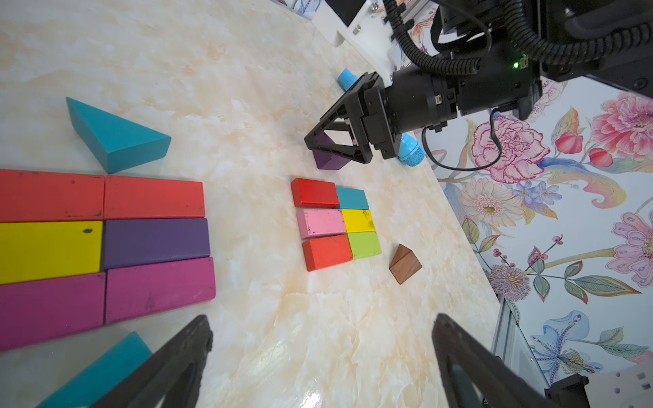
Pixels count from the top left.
[INFO] required jaw opening for the dark purple brick at (139, 241): 0.029 meters.
[INFO] the dark purple brick at (139, 241) range from camera: 0.152 meters.
